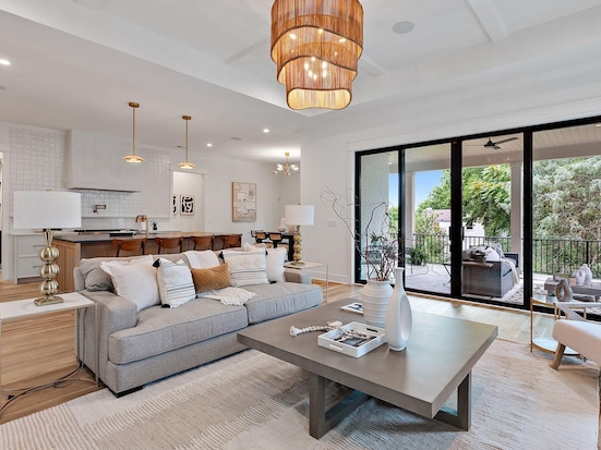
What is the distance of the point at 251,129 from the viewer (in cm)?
666

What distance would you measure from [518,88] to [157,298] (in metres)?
4.79

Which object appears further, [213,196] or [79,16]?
[213,196]

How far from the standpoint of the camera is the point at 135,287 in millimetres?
2729

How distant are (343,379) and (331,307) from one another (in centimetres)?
116

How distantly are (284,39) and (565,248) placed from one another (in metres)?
4.08

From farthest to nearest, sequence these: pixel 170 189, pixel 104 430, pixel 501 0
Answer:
pixel 170 189 > pixel 501 0 > pixel 104 430

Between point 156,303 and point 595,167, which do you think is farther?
point 595,167

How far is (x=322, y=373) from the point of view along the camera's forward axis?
170 centimetres

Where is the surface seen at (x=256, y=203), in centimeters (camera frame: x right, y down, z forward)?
(-133, -67, 1045)

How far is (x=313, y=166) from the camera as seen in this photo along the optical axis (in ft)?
21.3

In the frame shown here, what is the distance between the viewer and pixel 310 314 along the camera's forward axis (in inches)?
101

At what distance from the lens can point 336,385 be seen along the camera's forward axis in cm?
236

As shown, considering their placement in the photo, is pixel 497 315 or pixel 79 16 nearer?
pixel 79 16

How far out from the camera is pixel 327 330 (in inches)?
85.8

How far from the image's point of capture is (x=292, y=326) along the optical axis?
2.24 meters

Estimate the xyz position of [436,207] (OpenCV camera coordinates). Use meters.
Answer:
(2.10, -0.27, 5.06)

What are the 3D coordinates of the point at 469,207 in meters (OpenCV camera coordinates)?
(2.43, -0.25, 4.70)

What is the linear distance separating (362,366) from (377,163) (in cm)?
460

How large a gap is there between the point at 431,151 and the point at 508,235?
1665mm

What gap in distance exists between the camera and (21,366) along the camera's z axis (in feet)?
9.01

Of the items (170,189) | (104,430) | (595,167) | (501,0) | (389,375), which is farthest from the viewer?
(170,189)

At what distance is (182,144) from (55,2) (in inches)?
197
